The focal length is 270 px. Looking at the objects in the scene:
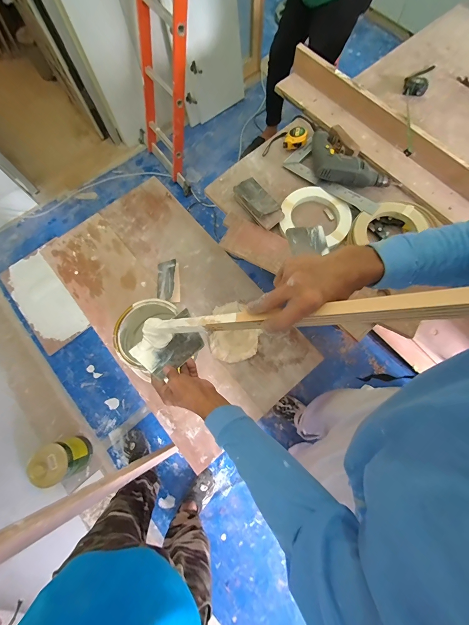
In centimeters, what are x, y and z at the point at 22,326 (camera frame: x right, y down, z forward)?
(-120.4, 8.1, 154.5)

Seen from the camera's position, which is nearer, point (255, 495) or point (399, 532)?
point (399, 532)

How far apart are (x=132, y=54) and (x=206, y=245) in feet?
4.646

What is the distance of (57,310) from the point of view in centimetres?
155.1

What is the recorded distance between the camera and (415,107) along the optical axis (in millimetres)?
875

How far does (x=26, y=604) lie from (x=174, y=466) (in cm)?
62.0

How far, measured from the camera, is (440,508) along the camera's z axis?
218 mm

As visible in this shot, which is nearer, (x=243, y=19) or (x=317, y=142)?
(x=317, y=142)

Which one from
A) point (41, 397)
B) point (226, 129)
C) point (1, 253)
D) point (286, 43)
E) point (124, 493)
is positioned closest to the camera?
point (124, 493)

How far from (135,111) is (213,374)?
185.8cm

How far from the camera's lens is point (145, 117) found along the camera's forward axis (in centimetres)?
180.2

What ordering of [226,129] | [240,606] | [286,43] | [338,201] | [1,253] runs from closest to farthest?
[338,201]
[240,606]
[286,43]
[1,253]
[226,129]

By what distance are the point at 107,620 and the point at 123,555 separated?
0.127 m

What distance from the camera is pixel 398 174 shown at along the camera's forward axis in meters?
0.788

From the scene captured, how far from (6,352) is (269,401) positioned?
1.506m

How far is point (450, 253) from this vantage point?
1.083 ft

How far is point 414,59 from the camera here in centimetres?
93.6

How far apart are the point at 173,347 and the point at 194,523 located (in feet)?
2.971

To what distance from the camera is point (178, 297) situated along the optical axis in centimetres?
85.6

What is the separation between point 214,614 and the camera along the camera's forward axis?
3.732ft

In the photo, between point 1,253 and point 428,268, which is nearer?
point 428,268

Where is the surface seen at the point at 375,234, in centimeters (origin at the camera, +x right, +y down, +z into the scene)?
(38.1, -21.3, 73.9)

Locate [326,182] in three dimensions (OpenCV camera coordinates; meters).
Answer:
(0.258, -0.364, 0.763)
